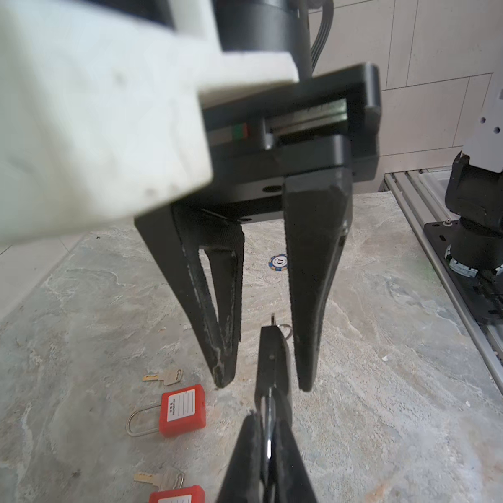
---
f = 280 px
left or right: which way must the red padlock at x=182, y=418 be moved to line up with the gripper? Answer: right
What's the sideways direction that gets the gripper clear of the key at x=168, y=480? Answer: right
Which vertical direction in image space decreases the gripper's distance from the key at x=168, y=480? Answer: down
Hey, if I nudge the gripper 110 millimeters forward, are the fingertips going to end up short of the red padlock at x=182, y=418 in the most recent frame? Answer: yes
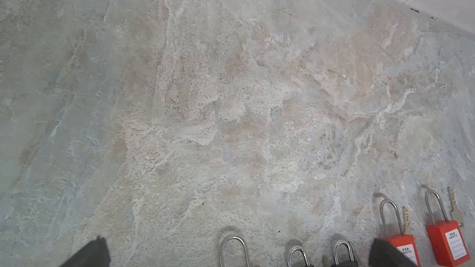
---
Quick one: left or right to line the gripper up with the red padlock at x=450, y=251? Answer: right
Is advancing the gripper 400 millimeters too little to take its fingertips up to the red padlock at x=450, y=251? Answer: no
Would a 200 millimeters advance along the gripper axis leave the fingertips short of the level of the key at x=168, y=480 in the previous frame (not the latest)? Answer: no
